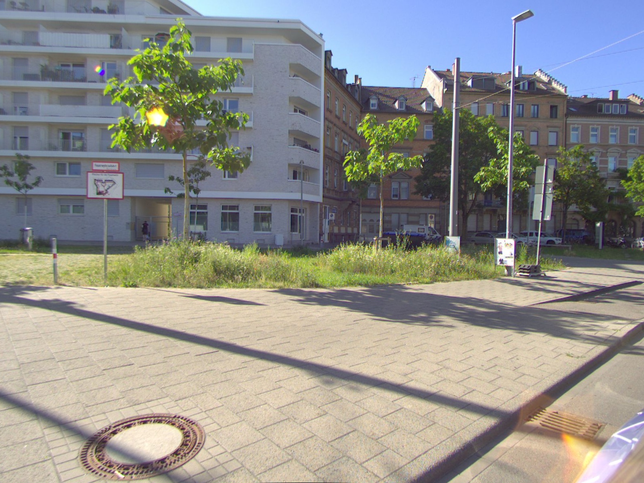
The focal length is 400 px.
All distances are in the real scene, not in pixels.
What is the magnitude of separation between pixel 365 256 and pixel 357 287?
3.69 m

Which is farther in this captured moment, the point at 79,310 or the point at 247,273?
the point at 247,273

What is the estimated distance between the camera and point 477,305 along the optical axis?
7892 millimetres

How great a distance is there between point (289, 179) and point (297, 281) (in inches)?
993

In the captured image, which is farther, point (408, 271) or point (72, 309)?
point (408, 271)

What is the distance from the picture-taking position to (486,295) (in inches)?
363

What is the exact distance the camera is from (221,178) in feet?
110

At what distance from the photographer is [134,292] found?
7540mm

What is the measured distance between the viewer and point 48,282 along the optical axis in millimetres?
8345

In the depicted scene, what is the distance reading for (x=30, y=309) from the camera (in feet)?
19.3

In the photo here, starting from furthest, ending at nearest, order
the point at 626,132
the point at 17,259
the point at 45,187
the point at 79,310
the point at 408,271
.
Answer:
the point at 626,132 → the point at 45,187 → the point at 17,259 → the point at 408,271 → the point at 79,310

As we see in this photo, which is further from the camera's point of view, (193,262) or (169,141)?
(193,262)

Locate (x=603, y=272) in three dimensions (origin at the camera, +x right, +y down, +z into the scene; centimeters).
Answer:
(1090, 116, 1598)

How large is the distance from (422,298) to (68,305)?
21.3ft

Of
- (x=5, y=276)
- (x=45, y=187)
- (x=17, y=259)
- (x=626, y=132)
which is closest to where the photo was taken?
(x=5, y=276)

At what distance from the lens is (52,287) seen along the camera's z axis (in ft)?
25.5

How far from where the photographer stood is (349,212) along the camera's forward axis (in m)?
46.8

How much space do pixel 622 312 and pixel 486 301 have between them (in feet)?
8.01

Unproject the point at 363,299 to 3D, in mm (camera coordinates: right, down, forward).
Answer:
(800, 1089, 7842)

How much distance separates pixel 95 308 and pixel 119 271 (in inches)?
131

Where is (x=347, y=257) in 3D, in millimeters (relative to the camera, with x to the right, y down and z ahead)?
(854, 512, 13558)

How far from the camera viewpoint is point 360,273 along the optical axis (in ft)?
38.5

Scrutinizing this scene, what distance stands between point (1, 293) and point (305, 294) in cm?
561
